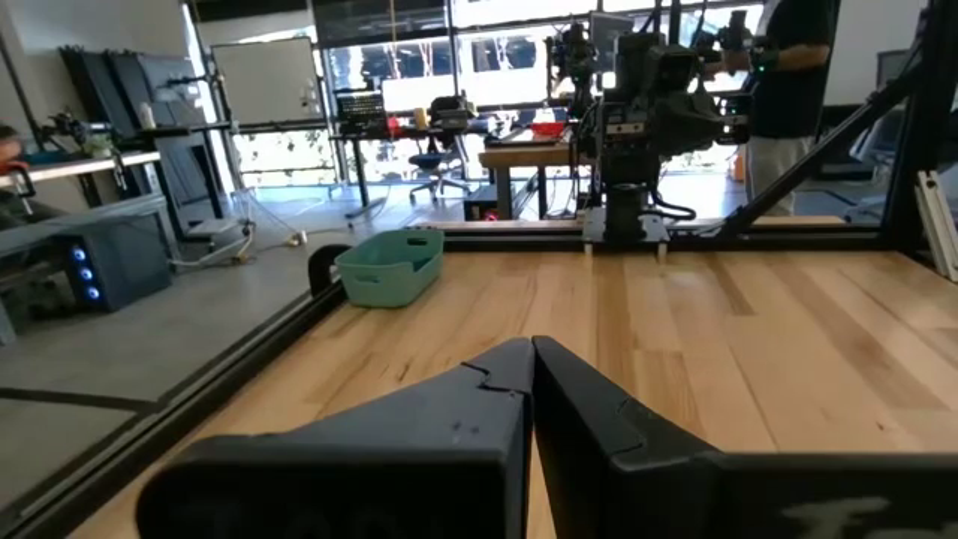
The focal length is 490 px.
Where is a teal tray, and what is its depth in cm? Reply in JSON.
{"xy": [397, 267], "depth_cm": 57.9}
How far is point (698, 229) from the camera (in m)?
0.732
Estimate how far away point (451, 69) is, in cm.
447.2
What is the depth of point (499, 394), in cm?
7.6
